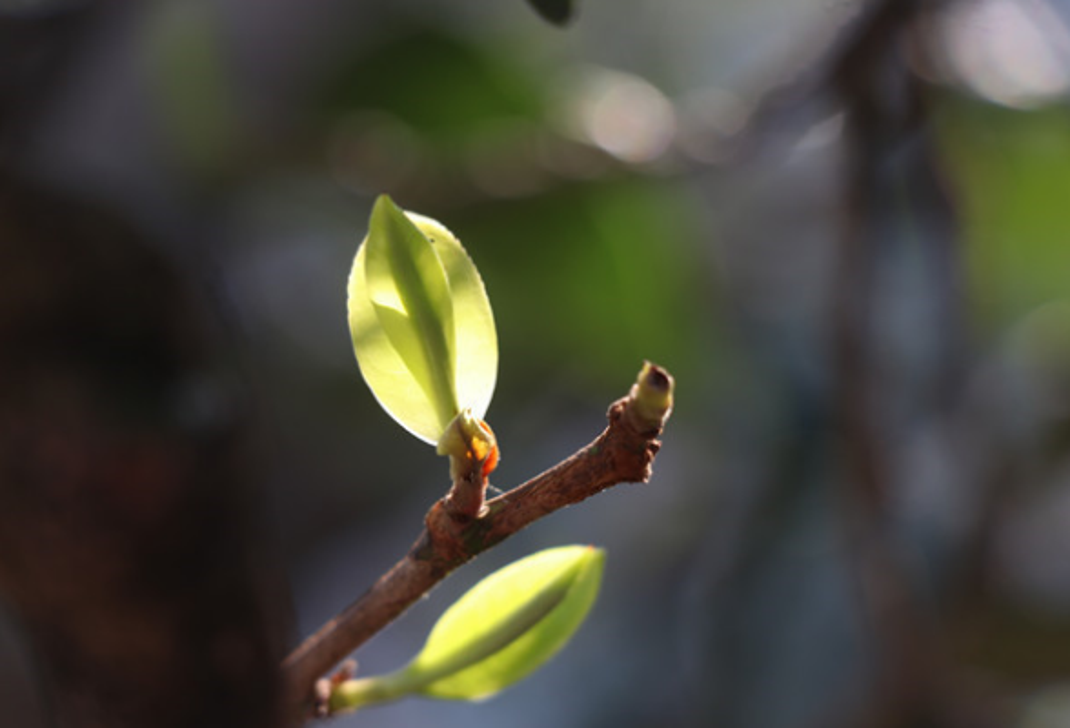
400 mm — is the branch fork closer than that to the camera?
Yes.
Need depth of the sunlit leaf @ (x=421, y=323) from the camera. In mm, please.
Around 180 mm.
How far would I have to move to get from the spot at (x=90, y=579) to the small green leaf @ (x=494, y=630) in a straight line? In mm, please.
Around 62 mm.
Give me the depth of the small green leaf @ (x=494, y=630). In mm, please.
Around 194 mm.
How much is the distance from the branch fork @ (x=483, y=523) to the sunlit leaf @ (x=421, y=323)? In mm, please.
Around 22 mm.
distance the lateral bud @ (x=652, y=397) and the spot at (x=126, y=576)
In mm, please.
Around 92 mm.
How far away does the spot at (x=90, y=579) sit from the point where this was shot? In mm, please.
Around 225 mm.
